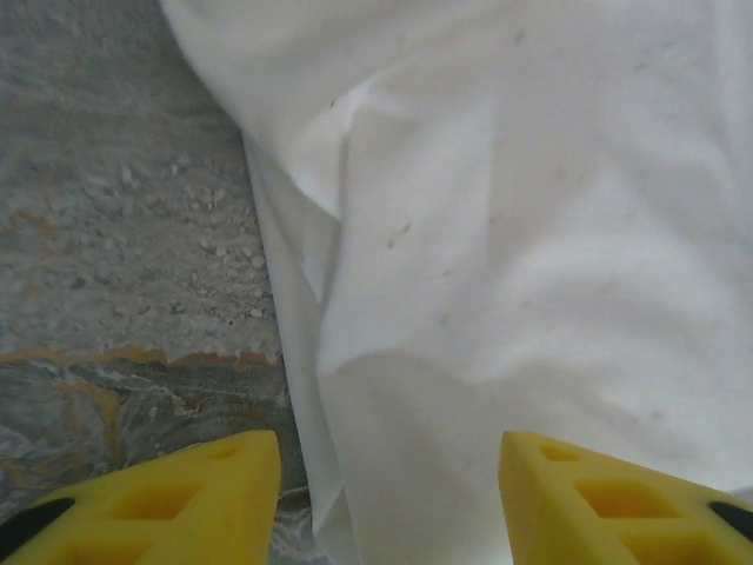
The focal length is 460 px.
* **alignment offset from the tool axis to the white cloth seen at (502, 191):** right: 3 centimeters; up: 4 centimeters
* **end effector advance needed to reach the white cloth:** 5 centimeters
